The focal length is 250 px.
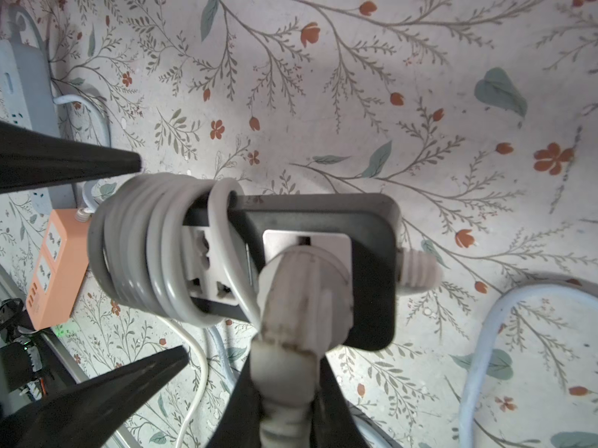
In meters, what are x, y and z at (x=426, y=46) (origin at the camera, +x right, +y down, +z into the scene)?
(0.082, -0.108, 0.165)

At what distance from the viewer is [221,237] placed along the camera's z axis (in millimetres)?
97

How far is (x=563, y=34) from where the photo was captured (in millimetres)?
143

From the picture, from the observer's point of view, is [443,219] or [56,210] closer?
[443,219]

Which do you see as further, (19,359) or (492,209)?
(19,359)

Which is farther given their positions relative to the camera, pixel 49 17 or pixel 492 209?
pixel 49 17

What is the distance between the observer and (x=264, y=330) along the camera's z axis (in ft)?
0.225

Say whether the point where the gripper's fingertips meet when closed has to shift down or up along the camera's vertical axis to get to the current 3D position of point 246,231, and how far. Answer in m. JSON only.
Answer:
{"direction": "up", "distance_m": 0.046}

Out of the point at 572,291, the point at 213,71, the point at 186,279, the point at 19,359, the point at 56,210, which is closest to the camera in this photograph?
the point at 186,279

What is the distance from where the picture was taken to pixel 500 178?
161mm

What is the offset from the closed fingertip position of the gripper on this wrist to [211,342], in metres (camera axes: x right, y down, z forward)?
(-0.087, 0.065, 0.162)

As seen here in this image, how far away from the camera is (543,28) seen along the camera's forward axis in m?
0.146

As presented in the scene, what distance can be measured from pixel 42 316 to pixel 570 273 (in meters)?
0.514

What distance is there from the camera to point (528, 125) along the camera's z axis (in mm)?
153

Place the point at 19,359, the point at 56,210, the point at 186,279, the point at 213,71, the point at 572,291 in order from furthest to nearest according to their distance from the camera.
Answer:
the point at 19,359
the point at 56,210
the point at 213,71
the point at 572,291
the point at 186,279

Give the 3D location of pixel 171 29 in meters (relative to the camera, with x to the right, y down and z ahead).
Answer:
(-0.122, -0.173, 0.229)

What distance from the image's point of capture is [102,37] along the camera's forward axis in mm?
261

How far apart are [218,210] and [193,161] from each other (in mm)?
166

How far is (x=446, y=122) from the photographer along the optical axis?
0.166m

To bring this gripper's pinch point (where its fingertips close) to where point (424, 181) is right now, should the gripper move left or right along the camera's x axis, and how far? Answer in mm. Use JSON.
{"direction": "right", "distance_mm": 89}

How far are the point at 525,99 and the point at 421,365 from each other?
0.571 feet

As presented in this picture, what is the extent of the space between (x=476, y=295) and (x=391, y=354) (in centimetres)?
7.2

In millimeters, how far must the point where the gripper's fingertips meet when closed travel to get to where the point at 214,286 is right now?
43

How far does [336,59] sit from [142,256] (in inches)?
6.94

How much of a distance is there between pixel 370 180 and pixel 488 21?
108 millimetres

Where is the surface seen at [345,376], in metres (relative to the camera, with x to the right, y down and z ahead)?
(0.038, 0.117, 0.212)

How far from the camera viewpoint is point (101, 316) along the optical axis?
0.319 m
